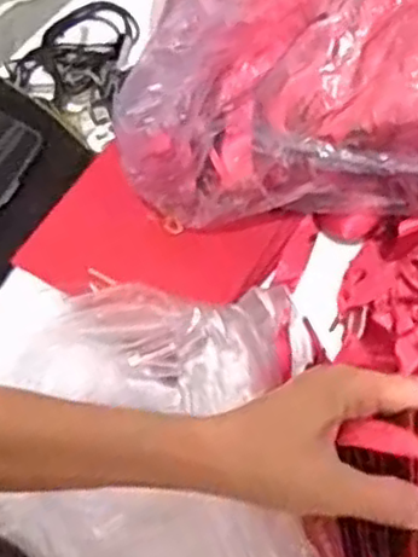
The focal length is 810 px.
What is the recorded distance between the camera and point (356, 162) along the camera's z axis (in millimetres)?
452

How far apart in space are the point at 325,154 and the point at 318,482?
184 mm

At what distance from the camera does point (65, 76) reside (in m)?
0.628

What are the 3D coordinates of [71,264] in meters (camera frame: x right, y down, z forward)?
(-0.091, -0.011, 0.555)

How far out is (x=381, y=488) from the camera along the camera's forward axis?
37.8cm

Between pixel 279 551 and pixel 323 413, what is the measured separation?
10.9cm

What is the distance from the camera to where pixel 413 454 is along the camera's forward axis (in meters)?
0.391

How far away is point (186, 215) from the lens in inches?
20.85

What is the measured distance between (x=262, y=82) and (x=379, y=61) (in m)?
0.077

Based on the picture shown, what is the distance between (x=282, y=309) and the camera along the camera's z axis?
1.814 ft

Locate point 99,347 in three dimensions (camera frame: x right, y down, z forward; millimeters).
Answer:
(-67, 42, 520)

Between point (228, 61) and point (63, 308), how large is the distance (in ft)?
0.621

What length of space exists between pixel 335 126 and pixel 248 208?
0.085 meters

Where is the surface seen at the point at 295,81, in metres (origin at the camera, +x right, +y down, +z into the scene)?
(0.052, -0.118, 0.474)

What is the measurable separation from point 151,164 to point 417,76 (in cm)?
17.4

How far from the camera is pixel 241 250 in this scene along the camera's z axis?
0.556m

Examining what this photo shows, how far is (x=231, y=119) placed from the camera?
502 millimetres

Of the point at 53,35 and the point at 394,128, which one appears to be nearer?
the point at 394,128

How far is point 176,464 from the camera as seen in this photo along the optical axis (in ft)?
1.275
